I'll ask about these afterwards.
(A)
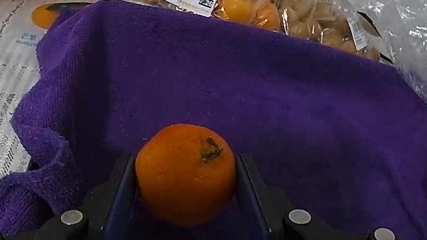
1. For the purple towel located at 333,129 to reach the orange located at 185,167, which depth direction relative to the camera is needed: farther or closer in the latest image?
Closer
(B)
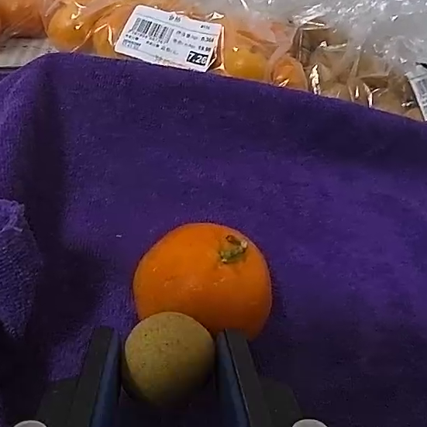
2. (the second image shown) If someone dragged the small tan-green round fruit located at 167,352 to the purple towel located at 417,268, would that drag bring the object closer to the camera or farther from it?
Farther
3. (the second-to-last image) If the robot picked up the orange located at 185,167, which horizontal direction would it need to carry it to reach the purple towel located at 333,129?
Right
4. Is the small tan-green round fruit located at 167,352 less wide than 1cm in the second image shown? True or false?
False
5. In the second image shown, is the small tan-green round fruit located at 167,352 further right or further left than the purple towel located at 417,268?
Left
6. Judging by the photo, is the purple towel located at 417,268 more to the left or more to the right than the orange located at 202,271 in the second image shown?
Right
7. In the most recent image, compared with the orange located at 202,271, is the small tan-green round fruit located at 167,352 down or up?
Down
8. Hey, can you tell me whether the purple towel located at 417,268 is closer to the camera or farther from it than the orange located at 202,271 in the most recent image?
Farther
